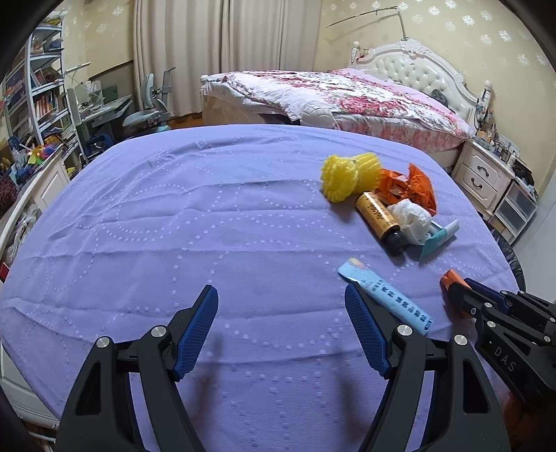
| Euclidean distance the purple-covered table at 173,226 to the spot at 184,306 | 8.6 cm |
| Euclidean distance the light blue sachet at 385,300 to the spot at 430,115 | 130.2 cm |
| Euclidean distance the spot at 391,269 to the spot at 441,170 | 31.3 cm |
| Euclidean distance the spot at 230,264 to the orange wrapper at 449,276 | 19.5 cm |
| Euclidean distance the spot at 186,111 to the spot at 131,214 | 277.2 cm |
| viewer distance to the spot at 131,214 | 19.9 cm |
